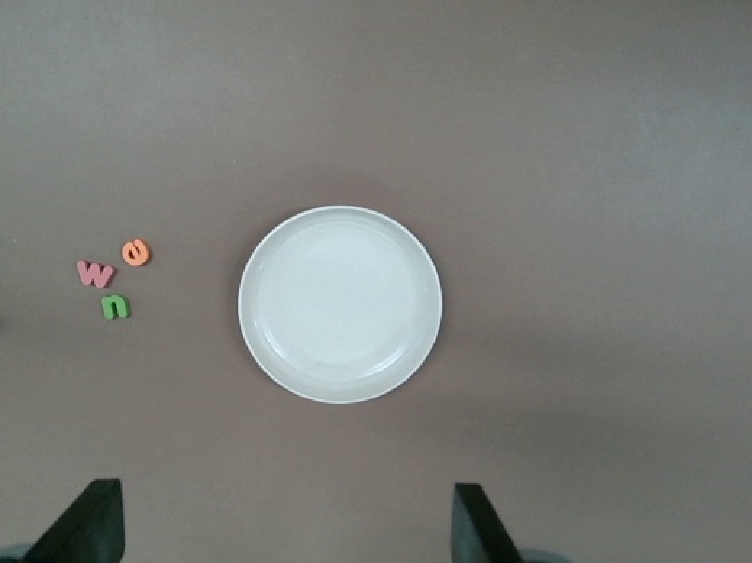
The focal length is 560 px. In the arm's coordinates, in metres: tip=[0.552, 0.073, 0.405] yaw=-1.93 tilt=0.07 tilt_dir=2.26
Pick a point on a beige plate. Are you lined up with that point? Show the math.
Beige plate: pixel (339, 306)
Where the gripper would land: (329, 280)
Error right in the picture ≈ 0.011 m
Error up in the picture ≈ -0.026 m
Picture right, in the arm's axes = (cos(yaw), sin(yaw)) = (cos(-1.93), sin(-1.93)) = (-0.352, -0.936)
Picture up, in the arm's axes = (-sin(yaw), cos(yaw)) = (0.936, -0.352)
Move = error right × picture right + error up × picture up = 0.011 × (-0.352, -0.936) + (-0.026) × (0.936, -0.352) = (-0.028, -0.001) m
New position = tip + move = (0.552, 0.073) + (-0.028, -0.001) = (0.524, 0.072) m
Length of the move = √((-0.028)² + (-0.001)²) = 0.028 m
Lined up (within 0.02 m)? 0.028 ≥ 0.02, so no
